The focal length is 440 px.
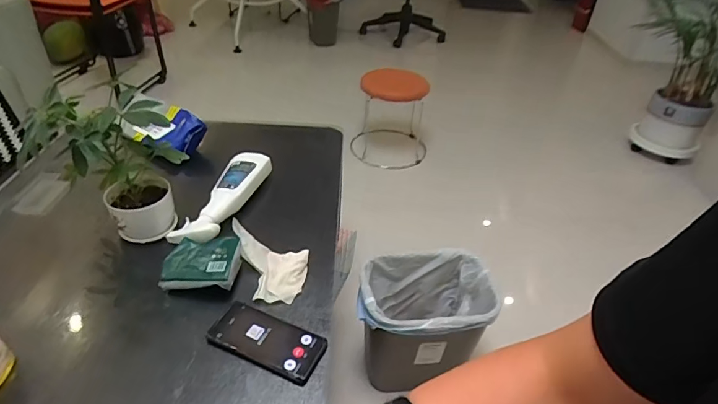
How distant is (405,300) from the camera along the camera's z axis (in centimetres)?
112.4

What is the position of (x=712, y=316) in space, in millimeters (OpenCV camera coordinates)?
(209, 68, 262)

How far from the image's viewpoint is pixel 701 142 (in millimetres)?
2170

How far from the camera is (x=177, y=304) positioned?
71.6 cm

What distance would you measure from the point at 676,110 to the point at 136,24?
2725mm

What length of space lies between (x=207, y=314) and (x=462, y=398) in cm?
48.8

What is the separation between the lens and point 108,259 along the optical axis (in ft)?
2.483

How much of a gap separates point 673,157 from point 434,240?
1313 mm

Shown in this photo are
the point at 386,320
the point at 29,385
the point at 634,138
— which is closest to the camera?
the point at 29,385

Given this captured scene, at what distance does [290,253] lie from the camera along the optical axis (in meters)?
0.765

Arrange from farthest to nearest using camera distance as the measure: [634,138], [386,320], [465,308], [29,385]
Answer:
[634,138]
[465,308]
[386,320]
[29,385]

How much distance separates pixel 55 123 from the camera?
676 mm

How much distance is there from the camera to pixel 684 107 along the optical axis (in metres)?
2.129

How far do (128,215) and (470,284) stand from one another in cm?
75.5

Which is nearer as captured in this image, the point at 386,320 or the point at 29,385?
the point at 29,385

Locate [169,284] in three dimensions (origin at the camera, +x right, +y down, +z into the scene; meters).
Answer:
(-0.297, 0.130, 0.693)

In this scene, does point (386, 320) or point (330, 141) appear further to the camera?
point (330, 141)

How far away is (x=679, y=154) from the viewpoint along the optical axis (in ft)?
7.355

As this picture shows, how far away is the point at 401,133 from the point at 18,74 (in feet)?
5.251

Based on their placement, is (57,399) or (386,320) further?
(386,320)

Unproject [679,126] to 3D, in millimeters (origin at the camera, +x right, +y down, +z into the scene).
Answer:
(1577, -373, 2172)

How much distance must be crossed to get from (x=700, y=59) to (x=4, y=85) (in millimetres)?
2872

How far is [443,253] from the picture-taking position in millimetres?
1066
